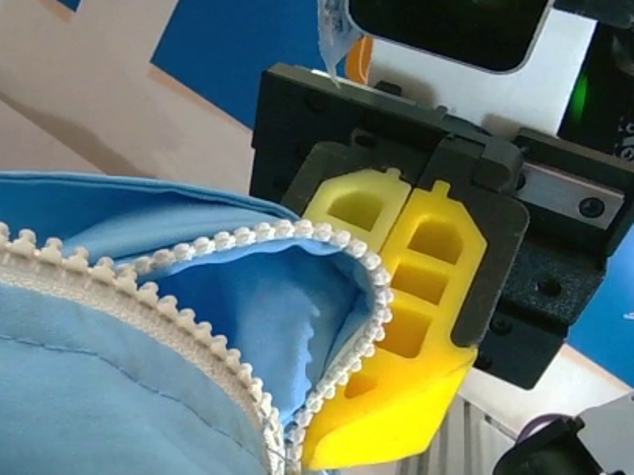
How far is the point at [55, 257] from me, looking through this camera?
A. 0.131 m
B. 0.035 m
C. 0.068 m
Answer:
C.
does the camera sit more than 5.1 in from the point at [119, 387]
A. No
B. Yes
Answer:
A.
